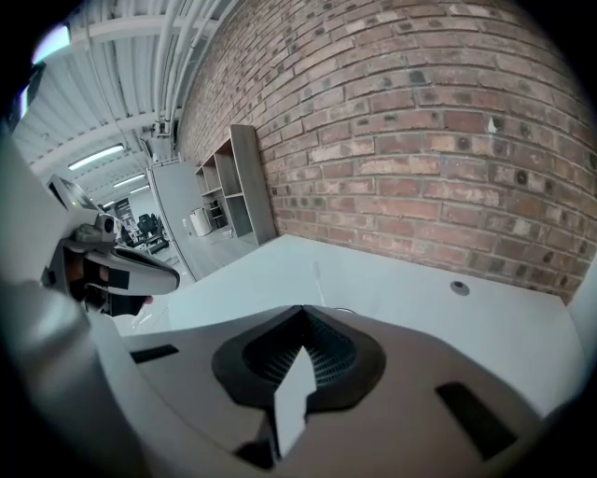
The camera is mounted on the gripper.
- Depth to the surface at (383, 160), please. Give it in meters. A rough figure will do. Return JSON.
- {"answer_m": 0.32}
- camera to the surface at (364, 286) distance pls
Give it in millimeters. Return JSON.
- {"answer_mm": 342}
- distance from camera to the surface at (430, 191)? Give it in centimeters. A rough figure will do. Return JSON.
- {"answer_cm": 27}
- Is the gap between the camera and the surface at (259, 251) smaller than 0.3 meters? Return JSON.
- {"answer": false}
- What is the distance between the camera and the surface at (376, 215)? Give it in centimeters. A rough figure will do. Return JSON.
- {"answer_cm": 40}
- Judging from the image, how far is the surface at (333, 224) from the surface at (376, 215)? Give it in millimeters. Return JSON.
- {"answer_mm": 165}
